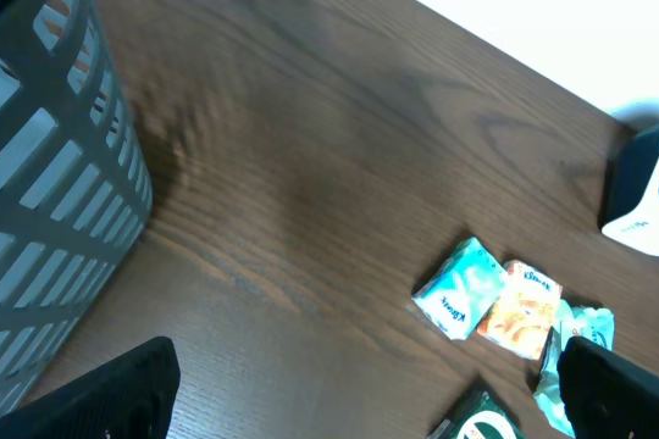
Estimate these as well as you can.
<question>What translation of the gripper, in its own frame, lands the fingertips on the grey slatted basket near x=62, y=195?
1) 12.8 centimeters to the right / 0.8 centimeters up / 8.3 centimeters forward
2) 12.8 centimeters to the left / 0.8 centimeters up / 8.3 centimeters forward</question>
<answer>2</answer>
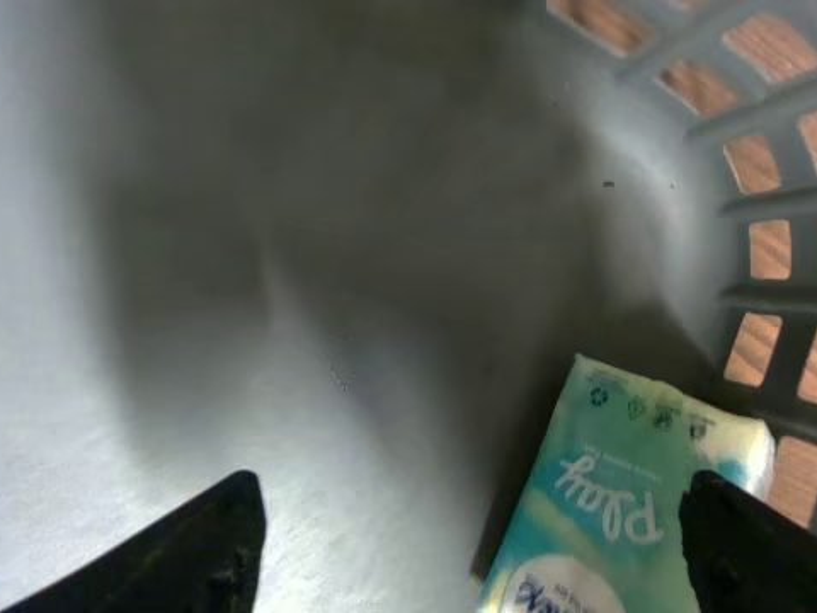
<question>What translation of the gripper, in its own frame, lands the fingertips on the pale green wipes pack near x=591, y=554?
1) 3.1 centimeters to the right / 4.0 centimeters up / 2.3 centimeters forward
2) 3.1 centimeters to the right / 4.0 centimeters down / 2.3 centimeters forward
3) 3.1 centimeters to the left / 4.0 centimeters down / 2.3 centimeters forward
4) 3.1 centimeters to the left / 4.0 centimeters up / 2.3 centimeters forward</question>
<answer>2</answer>
